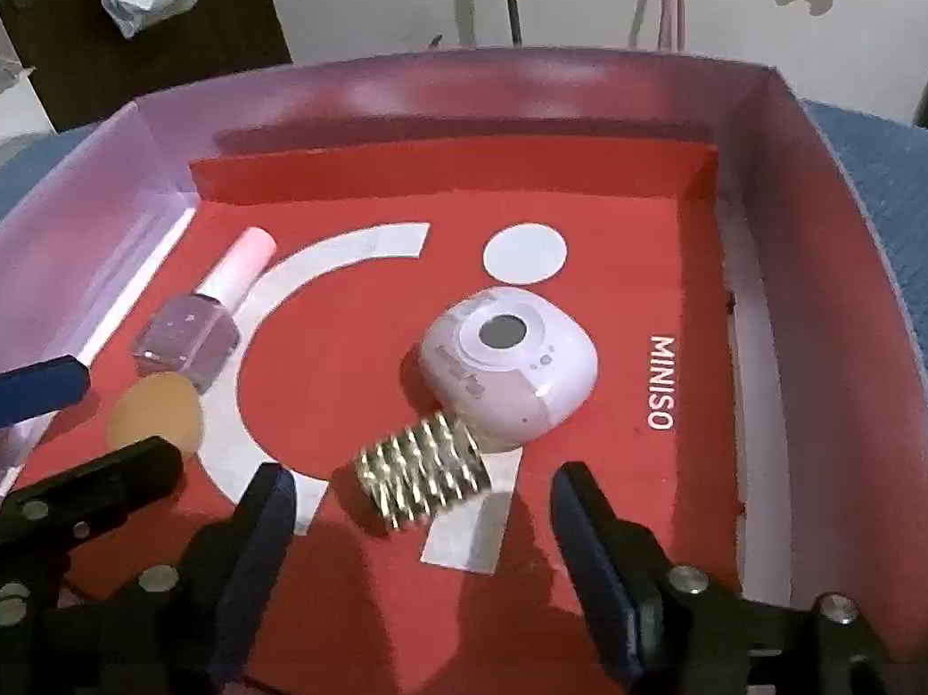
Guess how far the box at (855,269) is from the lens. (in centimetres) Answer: 10.2cm
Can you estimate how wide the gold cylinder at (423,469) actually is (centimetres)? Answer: 3.1cm
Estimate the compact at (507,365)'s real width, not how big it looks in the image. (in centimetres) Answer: 4.5cm
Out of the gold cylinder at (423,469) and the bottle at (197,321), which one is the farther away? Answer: the bottle
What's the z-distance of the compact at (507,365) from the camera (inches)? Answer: 5.8in
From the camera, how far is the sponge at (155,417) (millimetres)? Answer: 169mm
